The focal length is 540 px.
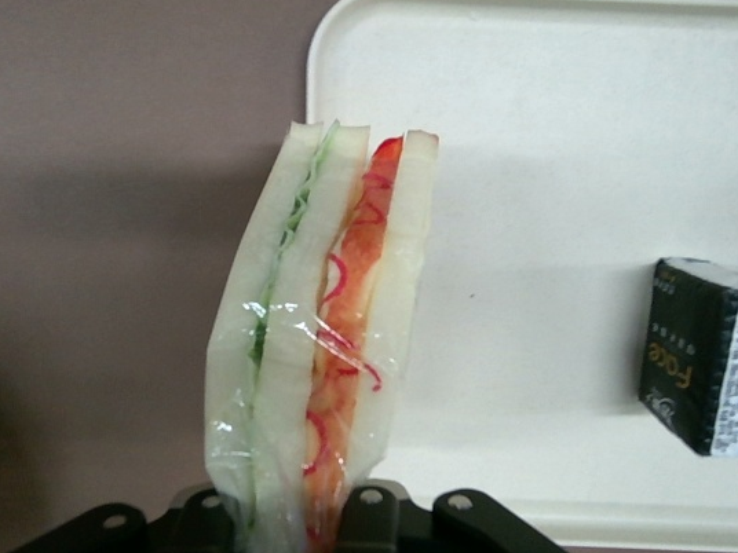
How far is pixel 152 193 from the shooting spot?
254 millimetres

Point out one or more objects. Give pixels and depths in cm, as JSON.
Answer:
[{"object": "sandwich", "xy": [327, 344], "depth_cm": 12.0}, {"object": "tray", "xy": [540, 152], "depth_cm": 24.5}]

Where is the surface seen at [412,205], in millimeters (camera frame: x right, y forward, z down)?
(12, 144, -19)

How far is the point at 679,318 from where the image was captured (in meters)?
0.229

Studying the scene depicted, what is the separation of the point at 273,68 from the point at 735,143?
21.2 cm

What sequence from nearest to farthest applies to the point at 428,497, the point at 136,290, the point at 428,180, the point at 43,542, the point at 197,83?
the point at 43,542
the point at 428,180
the point at 197,83
the point at 136,290
the point at 428,497

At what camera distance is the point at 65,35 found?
23.8 centimetres

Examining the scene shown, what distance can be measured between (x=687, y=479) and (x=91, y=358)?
322 millimetres

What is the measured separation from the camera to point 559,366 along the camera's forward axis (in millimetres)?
269

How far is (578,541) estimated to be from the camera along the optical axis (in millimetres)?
285

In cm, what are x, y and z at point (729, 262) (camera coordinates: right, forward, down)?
(17.2, 25.5, -0.7)

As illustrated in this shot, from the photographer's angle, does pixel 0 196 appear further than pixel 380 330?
Yes

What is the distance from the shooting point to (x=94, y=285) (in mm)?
265

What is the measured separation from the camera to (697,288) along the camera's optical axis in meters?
0.218

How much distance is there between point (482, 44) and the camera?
0.235 metres

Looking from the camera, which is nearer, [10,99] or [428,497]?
[10,99]

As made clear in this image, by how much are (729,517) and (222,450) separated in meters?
0.302

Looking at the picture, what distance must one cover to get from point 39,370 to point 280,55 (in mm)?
203
